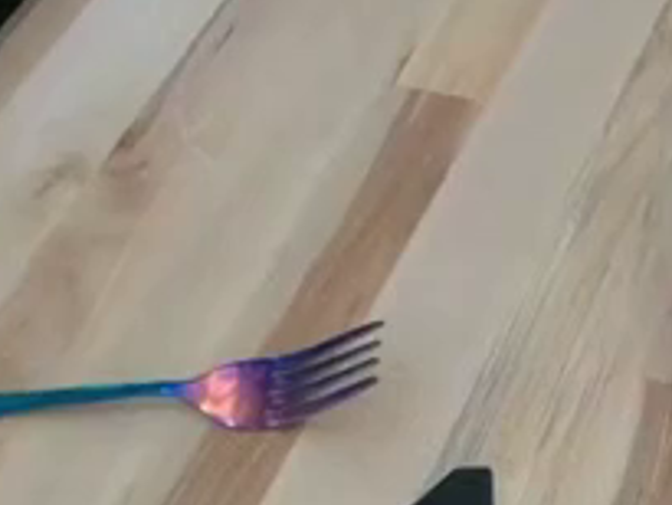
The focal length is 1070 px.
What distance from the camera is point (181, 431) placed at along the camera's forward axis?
13.30 inches

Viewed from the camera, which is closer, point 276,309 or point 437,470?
point 437,470

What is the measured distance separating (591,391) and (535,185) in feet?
0.26

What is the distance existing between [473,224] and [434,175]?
0.088ft

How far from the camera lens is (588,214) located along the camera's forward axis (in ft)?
1.10

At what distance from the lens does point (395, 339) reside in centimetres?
33.2

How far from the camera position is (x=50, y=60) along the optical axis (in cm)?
46.4

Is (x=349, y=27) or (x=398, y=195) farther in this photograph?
(x=349, y=27)

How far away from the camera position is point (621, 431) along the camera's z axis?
0.947 feet

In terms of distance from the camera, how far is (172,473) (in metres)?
0.33

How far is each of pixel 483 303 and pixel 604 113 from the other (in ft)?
0.27

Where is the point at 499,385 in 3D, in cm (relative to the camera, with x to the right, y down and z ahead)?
(4.9, 3.9, 31.0)

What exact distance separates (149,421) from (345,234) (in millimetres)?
87

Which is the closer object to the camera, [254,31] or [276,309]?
[276,309]

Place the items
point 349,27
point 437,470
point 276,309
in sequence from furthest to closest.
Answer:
point 349,27
point 276,309
point 437,470

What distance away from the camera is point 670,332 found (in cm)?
30.1

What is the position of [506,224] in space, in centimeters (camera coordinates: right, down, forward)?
(5.6, -0.9, 34.3)

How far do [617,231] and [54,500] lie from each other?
193 mm

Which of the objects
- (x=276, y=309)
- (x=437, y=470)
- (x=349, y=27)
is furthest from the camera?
(x=349, y=27)

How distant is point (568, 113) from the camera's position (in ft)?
1.19

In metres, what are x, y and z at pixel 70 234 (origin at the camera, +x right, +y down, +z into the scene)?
(-0.093, -0.006, 0.403)

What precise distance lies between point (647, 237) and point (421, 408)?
0.290ft

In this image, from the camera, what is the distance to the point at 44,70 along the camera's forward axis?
1.514 feet
